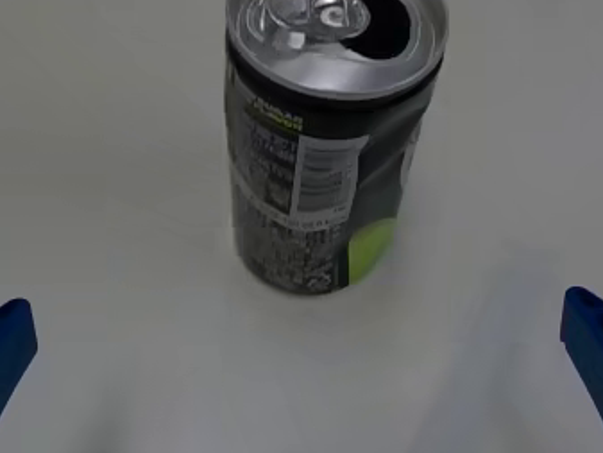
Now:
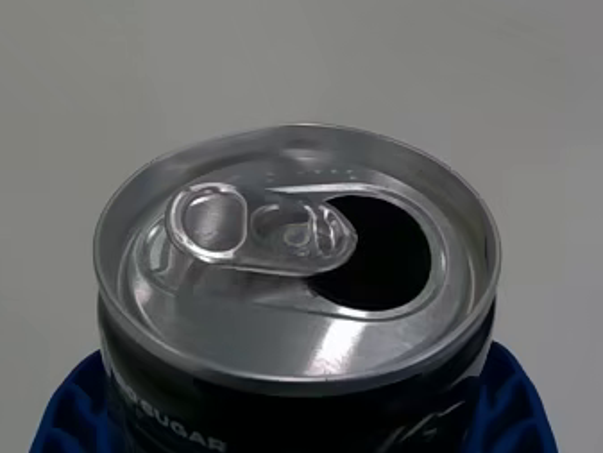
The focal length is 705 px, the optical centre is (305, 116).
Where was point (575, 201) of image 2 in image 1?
[545, 29]
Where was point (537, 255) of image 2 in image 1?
[514, 67]
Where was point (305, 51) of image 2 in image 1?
out of view
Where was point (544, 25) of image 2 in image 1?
out of view
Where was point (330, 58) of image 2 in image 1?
out of view
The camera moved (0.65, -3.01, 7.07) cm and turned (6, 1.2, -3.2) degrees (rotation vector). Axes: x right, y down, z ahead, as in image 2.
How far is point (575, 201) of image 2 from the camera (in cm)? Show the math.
In image 1: (545, 29)
Lens distortion: small
With the camera's turn undone = (545, 29) rotated by (-6, -1.2, 3.2) degrees = (530, 116)
Disparity in y = 116 - 201 = -85 px
Pixels from centre = 116 - 116 = 0 px
Depth = (focal length * move down - pixels from centre * move ahead) / disparity = (705 * (-3.01) - 0 * 7.07) / (-85) = (-2122.05 - 0) / (-85) = -2122.05 / (-85) = 25.0 cm
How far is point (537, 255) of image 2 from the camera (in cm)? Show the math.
In image 1: (514, 67)
Lens distortion: small
With the camera's turn undone = (514, 67) rotated by (-6, -1.2, 3.2) degrees = (498, 152)
Disparity in y = 152 - 255 = -103 px
Pixels from centre = 152 - 116 = 36 px
Depth = (focal length * move down - pixels from centre * move ahead) / disparity = (705 * (-3.01) - 36 * 7.07) / (-103) = (-2122.05 - 254.52) / (-103) = -2376.57 / (-103) = 23.1 cm
